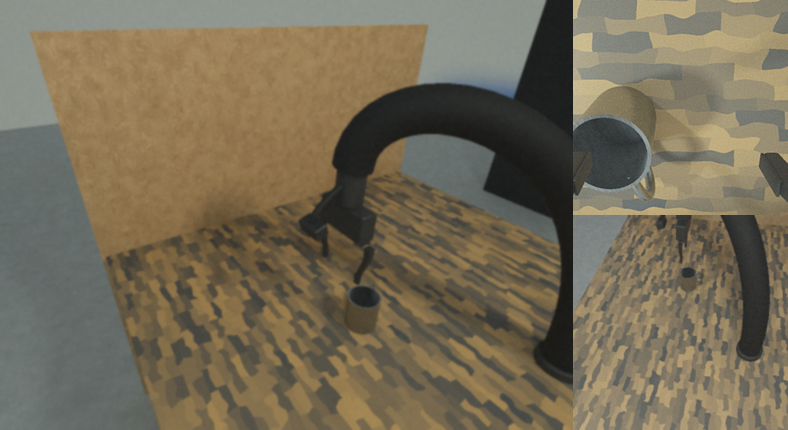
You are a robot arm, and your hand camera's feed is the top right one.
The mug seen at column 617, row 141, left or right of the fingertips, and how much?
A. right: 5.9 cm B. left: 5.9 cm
B
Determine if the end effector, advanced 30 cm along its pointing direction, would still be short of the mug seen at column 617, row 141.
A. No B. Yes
A
